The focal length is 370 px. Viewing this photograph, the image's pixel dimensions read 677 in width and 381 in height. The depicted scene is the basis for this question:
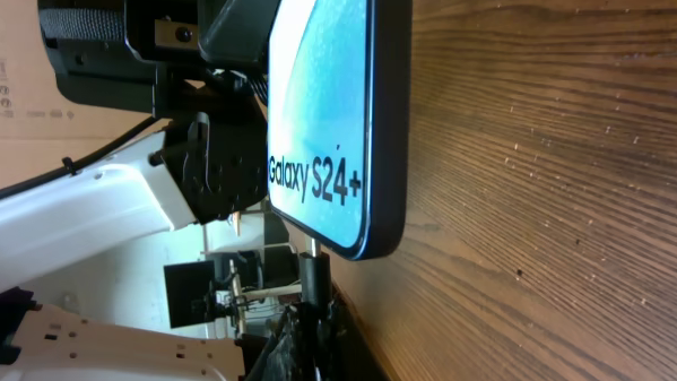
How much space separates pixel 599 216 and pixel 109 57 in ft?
0.859

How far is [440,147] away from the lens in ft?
0.949

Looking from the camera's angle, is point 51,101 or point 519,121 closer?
point 519,121

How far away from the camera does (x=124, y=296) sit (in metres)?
4.118

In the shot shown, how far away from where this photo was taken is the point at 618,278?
0.171 metres

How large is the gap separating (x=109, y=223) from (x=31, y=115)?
83.3 centimetres

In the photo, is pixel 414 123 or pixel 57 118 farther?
pixel 57 118

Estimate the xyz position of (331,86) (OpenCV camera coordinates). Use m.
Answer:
(-0.001, -0.021, 0.072)

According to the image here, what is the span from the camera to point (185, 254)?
4.216m

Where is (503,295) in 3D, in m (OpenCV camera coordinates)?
(0.106, 0.067, 0.237)

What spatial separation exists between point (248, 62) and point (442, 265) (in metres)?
0.228

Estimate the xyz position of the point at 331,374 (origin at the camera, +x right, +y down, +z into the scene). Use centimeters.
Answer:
(-0.1, 3.6, 7.1)

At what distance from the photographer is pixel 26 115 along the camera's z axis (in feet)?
2.686

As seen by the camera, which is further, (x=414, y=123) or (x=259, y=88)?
(x=414, y=123)

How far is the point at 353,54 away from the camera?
0.063m

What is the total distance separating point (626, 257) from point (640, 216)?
2.0 cm

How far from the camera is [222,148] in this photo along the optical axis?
22.3 centimetres

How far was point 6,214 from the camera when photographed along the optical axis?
0.221 m

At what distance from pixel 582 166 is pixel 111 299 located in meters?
4.910

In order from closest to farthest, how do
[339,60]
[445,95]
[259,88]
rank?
[339,60], [259,88], [445,95]

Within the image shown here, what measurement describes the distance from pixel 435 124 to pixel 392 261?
15.1cm

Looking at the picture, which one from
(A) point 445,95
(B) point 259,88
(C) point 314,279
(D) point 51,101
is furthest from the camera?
(D) point 51,101

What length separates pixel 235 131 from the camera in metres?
0.221
